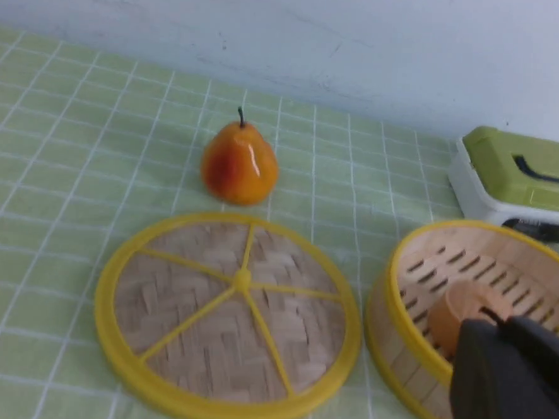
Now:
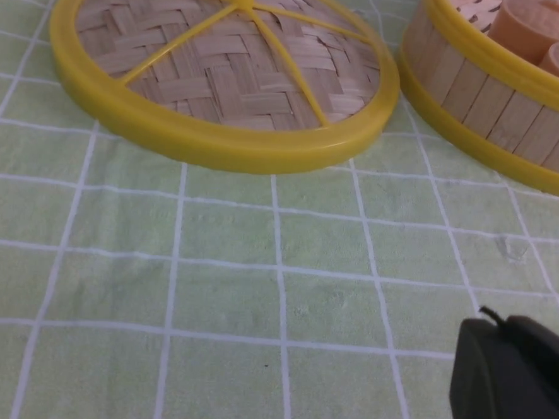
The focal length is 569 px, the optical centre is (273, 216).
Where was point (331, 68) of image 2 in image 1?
[303, 339]
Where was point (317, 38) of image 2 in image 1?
[296, 309]
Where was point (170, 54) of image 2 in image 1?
[180, 335]
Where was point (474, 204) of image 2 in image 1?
out of view
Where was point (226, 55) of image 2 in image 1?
[222, 335]
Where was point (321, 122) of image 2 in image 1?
[287, 393]
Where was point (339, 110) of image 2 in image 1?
[304, 379]
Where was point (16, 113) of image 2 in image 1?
[63, 376]
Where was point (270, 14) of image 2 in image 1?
[262, 291]
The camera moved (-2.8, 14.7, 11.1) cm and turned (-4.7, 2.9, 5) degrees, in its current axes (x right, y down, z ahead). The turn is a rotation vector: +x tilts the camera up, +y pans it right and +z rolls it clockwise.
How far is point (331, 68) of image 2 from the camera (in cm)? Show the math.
In image 1: (303, 339)
Lens distortion: small
Without the rotation = (303, 339) rotated by (4.7, -2.9, -5) degrees = (282, 289)
Parallax in y = 289 − 68 = 221 px
Pixels from centre = 289 − 216 = 73 px
Depth = (focal length × move down − pixels from centre × move ahead) ÷ parallax = (569 × 14.7 − 73 × 11.1) ÷ 221 = (8364.3 − 810.3) ÷ 221 = 7554 ÷ 221 = 34.2 cm
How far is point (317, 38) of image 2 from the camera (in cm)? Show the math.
In image 1: (296, 309)
Lens distortion: small
Without the rotation = (296, 309) rotated by (4.7, -2.9, -5) degrees = (273, 261)
Parallax in y = 261 − 38 = 223 px
Pixels from centre = 261 − 216 = 45 px
Depth = (focal length × move down − pixels from centre × move ahead) ÷ parallax = (569 × 14.7 − 45 × 11.1) ÷ 223 = (8364.3 − 499.5) ÷ 223 = 7864.8 ÷ 223 = 35.3 cm
